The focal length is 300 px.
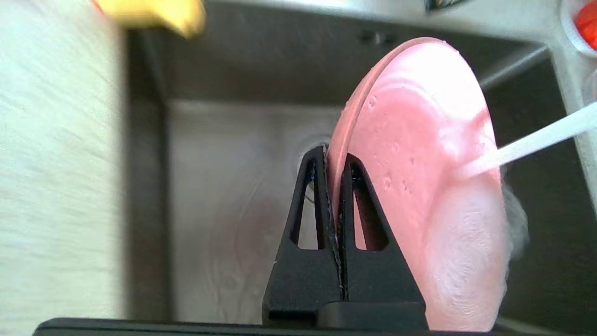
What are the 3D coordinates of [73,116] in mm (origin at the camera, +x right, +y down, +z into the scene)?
(-133, -33, 176)

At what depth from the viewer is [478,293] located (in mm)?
203

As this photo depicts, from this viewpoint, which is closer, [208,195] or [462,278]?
[462,278]

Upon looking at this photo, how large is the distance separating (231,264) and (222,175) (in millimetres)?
119

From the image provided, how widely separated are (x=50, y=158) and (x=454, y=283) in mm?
257

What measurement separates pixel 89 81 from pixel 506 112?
531 mm

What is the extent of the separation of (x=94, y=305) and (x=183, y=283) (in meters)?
0.22

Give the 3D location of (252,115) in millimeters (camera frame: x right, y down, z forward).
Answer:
(-69, -83, 445)

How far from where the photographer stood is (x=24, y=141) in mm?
164

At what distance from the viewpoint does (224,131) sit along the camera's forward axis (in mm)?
426

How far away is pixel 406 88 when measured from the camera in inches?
7.13

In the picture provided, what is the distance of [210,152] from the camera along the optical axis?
16.27 inches

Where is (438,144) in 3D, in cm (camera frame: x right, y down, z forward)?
(9.3, -1.8, 20.2)

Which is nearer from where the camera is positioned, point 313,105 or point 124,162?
point 124,162

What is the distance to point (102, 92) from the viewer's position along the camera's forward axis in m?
0.18

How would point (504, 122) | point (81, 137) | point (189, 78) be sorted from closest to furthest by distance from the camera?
point (81, 137) < point (189, 78) < point (504, 122)

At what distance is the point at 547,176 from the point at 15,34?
569mm

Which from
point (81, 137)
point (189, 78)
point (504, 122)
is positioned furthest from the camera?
point (504, 122)

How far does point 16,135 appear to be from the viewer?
0.16 meters

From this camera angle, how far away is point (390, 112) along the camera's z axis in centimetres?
17.8

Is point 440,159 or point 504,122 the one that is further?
point 504,122

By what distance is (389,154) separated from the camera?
0.586 feet

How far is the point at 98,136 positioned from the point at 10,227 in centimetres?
6.3
